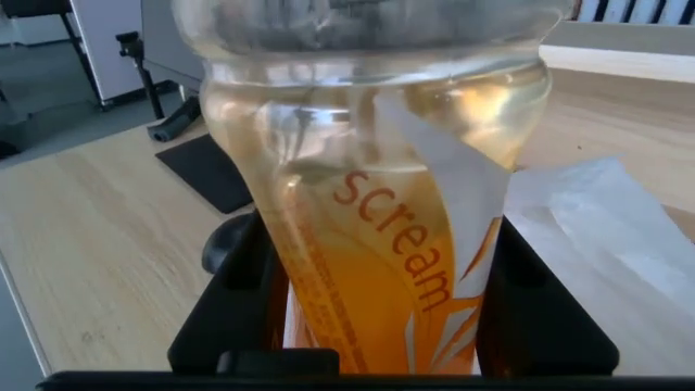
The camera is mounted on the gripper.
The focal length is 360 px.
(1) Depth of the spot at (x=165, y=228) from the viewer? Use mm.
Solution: 397 mm.
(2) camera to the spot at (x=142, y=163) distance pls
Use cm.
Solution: 53.2 cm.
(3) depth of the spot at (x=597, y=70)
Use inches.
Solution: 14.2 in.
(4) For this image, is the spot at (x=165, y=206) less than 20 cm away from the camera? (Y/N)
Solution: N.
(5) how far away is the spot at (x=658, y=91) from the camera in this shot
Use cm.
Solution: 34.6 cm.
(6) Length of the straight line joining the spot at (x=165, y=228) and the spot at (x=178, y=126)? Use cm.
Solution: 28.1 cm.
